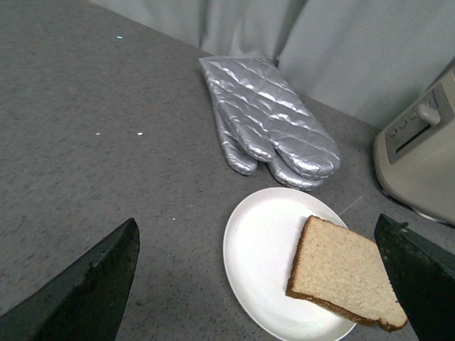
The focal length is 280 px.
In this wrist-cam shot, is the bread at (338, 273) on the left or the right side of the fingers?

For the bread at (338, 273), it's right.

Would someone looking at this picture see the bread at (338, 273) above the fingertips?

No.

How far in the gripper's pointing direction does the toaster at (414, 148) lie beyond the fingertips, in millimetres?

The toaster at (414, 148): 298 mm.

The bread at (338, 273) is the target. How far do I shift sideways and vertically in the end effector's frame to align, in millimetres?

To center the bread at (338, 273) on the tool axis, the gripper moves 125 mm to the right and 207 mm down.

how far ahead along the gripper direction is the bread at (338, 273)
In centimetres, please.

Roughly 15.6 cm ahead of the tips.

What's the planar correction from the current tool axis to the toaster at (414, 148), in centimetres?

You'd move 26.6 cm to the right and 10.7 cm down.

